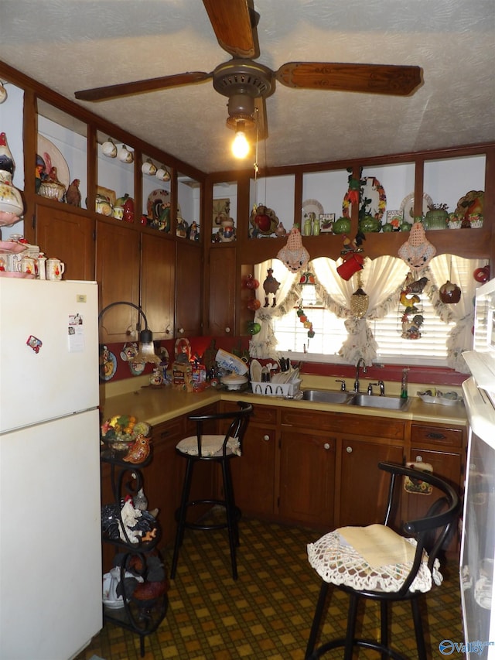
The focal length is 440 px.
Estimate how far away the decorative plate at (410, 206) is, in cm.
338.3
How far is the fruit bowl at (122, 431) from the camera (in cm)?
223.8
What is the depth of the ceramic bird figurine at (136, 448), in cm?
214.1
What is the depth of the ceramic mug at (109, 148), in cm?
275.2
